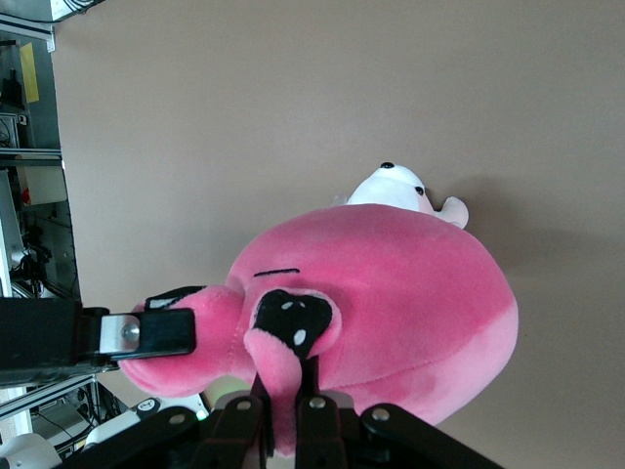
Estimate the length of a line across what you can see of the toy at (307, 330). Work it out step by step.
Physical size ≈ 19.7 cm
Edge pixels: (123, 369), (508, 289)
Apparent size = √((508 - 123)² + (369 - 289)²) = 393 px
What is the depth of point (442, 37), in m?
0.472
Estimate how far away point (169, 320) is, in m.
0.192
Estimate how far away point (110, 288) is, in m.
1.205
